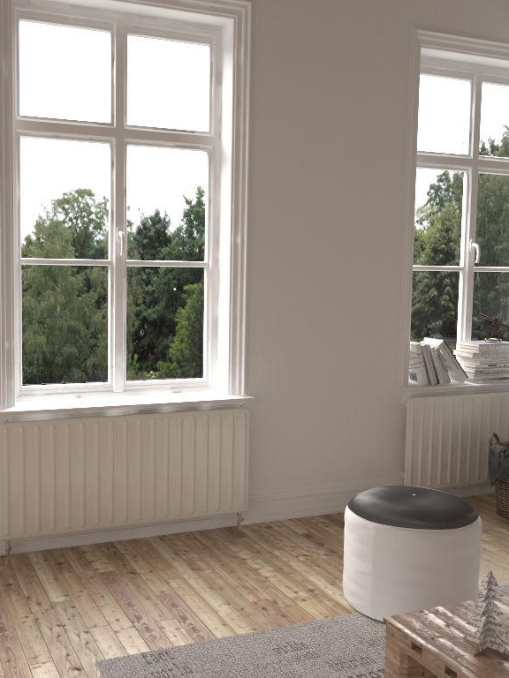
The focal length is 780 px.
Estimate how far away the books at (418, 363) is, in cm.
444.4
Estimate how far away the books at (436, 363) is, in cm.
448.2
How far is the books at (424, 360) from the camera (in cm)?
445.2
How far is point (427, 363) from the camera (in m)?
4.415
